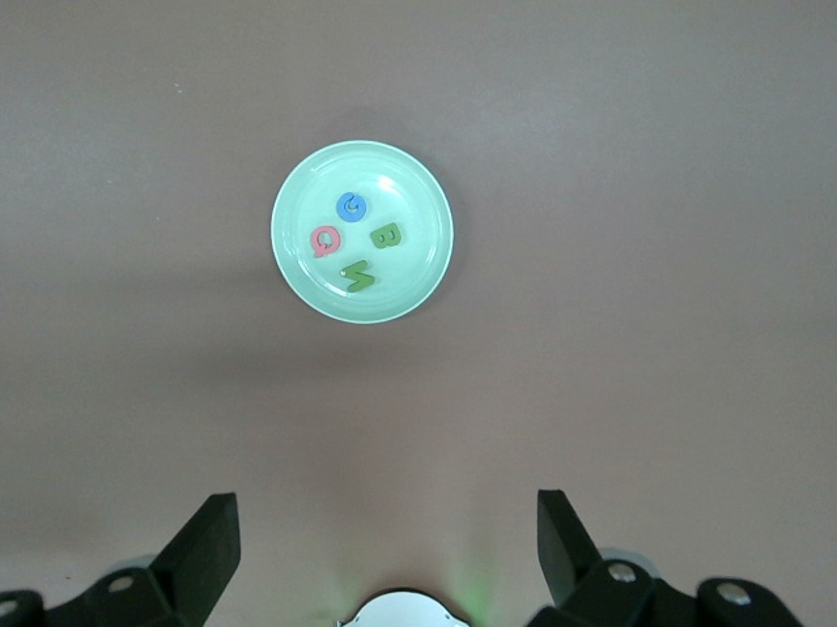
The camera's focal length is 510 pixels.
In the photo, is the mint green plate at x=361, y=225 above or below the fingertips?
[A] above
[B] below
A
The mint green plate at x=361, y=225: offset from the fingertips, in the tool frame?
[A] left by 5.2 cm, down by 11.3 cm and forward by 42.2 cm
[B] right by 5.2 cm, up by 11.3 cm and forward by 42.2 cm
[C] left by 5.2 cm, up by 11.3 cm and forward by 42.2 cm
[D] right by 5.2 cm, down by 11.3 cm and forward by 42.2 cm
C
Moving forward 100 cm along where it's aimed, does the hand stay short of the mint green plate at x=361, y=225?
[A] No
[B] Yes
A
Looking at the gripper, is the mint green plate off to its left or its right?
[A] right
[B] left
B
